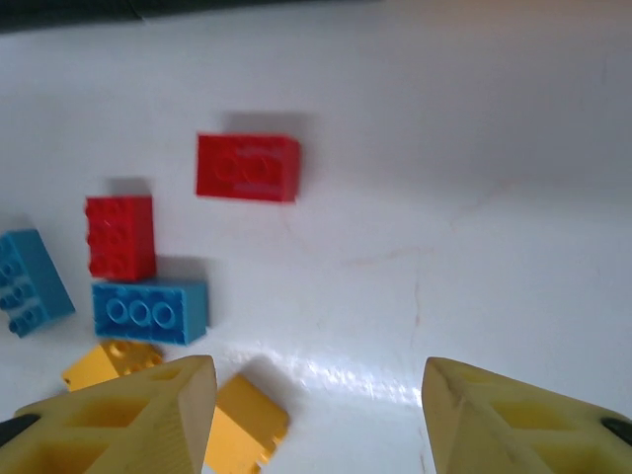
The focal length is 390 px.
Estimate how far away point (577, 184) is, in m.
0.17
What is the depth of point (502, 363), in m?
0.18
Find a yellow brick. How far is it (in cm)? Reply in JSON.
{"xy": [113, 359], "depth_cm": 21.3}
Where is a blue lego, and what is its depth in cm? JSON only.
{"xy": [34, 296], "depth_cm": 24.2}
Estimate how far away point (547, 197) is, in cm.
16.9
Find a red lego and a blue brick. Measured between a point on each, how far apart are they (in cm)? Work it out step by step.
Red lego: pixel (240, 167), depth ≈ 18.9 cm
Blue brick: pixel (152, 310), depth ≈ 21.3 cm
Difference in the image plane ≈ 9.1 cm
Depth difference = 21.3 - 18.9 = 2.4 cm
Total distance = sqrt(difference in the image plane^2 + depth difference^2) = sqrt(9.1^2 + 2.4^2) = 9.4 cm
